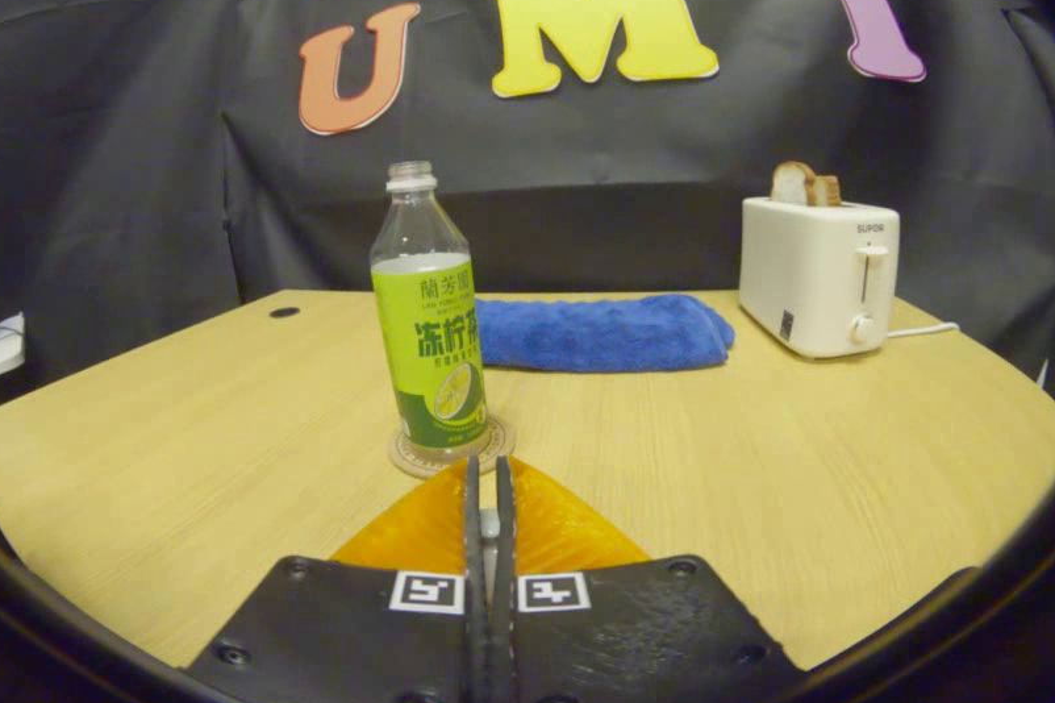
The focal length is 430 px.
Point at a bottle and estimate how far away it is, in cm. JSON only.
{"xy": [420, 249], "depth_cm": 25.0}
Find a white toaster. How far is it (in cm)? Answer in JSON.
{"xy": [818, 249], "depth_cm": 32.3}
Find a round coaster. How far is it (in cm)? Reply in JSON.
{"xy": [503, 440], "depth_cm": 30.7}
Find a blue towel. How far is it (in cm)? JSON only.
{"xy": [661, 332], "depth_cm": 46.4}
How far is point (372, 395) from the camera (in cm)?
40.6
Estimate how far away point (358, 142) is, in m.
0.822
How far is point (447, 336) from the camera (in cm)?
26.4
